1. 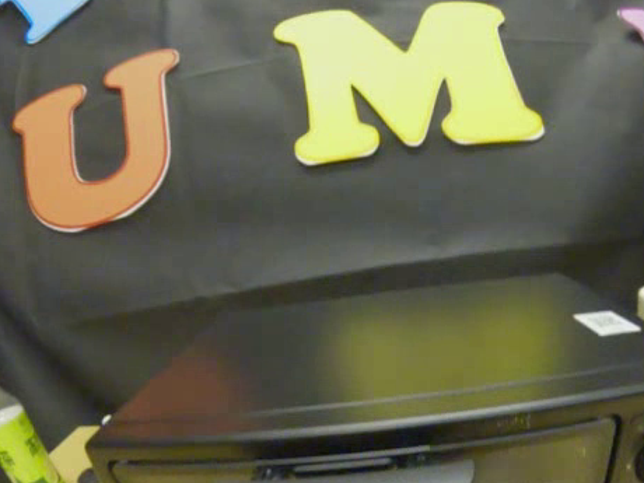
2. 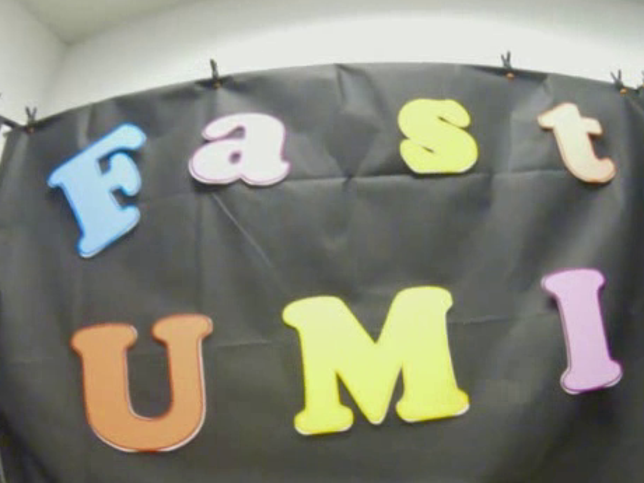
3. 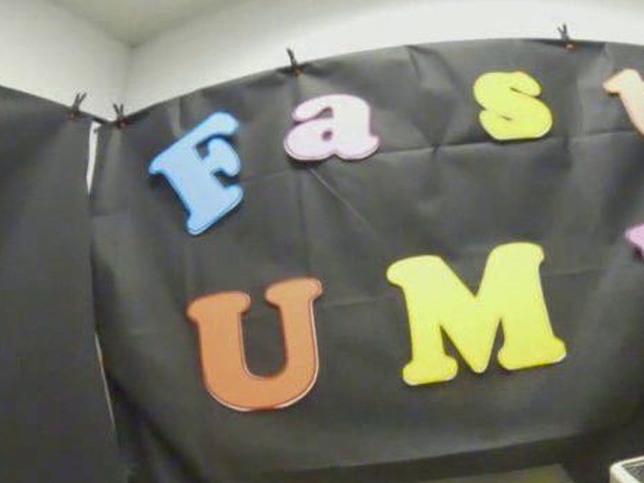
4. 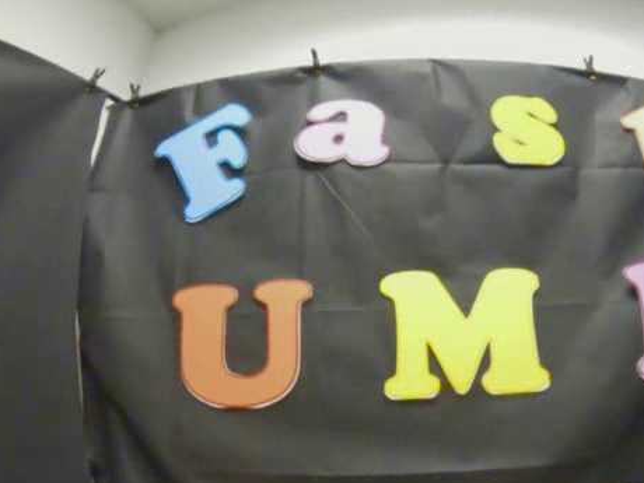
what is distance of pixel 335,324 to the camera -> 0.914 m
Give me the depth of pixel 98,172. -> 1.092 m
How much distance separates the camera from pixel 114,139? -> 1.154 m
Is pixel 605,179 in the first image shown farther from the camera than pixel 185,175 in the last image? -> no
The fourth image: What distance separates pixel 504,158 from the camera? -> 1.039 m
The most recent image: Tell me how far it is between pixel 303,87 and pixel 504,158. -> 0.583 m
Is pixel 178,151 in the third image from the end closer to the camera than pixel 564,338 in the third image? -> no
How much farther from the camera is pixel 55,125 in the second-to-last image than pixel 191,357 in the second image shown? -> 0.220 m
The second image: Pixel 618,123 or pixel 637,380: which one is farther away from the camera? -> pixel 618,123
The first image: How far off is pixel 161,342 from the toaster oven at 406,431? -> 0.526 m
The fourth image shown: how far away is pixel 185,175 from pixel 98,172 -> 0.250 m
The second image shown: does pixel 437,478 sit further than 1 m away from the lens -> no
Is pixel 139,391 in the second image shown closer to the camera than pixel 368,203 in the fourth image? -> yes
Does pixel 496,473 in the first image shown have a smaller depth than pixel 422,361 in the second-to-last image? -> yes
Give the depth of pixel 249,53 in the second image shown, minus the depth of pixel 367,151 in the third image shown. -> 0.230 m
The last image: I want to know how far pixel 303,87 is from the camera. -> 1.209 m
